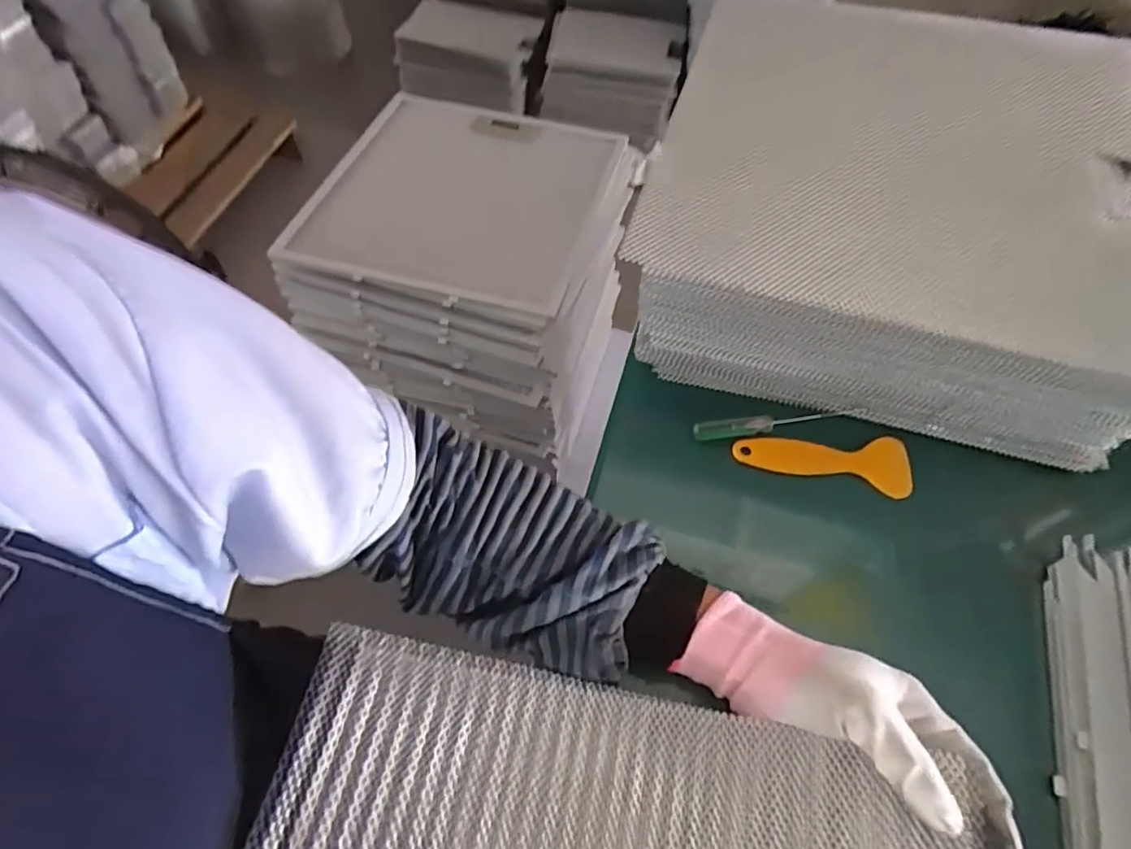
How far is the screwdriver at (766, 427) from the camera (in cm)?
46.0
